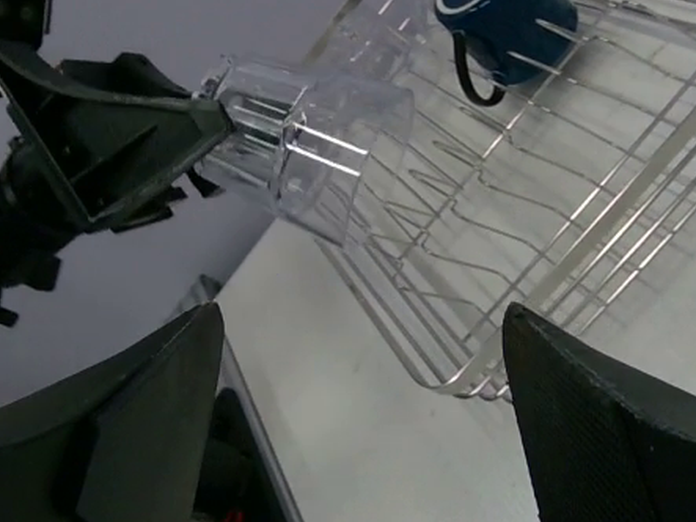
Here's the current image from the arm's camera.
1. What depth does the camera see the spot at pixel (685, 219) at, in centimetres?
approx. 38.6 centimetres
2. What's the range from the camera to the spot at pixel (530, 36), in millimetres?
approx. 466 millimetres
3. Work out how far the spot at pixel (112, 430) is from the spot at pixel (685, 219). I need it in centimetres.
approx. 39.2 centimetres
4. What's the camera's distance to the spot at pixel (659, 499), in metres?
approx. 0.074 metres
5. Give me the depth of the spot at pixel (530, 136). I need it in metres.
approx. 0.511 metres
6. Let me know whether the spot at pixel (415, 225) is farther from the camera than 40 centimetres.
yes
